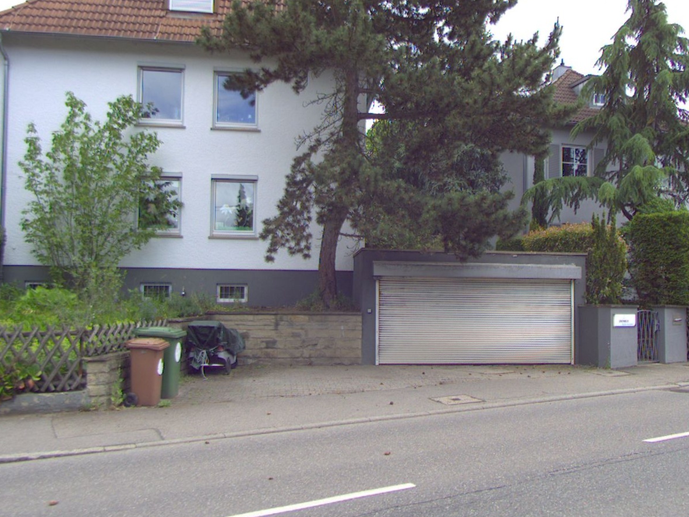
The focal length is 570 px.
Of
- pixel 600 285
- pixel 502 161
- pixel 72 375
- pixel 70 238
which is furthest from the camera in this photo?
pixel 502 161

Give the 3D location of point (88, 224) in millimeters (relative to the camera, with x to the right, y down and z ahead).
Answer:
(-6016, -762, 13743)

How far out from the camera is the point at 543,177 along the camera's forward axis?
1877 cm

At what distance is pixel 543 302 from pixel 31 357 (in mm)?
10708

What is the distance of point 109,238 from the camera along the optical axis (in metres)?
14.6

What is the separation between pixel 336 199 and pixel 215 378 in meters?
3.95

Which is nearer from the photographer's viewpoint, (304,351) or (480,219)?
(480,219)

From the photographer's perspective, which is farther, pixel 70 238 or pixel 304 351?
pixel 70 238

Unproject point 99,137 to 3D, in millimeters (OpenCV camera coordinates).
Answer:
(-6048, -2851, 14506)

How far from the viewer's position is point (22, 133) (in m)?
14.6

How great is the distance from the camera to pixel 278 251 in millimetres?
14978

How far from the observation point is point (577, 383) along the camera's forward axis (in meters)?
10.1

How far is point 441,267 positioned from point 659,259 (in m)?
5.97

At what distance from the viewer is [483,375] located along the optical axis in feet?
35.7

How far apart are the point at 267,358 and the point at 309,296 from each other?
179cm

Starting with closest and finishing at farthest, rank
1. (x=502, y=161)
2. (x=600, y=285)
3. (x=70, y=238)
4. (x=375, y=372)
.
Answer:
(x=375, y=372)
(x=600, y=285)
(x=70, y=238)
(x=502, y=161)

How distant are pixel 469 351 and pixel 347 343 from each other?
2.89 metres

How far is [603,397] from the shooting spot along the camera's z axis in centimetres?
899

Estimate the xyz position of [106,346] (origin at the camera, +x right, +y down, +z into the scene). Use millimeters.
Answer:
(-3504, 1254, 8557)

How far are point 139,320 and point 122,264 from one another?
17.7 feet

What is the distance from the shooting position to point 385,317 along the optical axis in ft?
43.4

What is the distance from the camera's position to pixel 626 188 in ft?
52.8

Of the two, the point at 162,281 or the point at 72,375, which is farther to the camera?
the point at 162,281
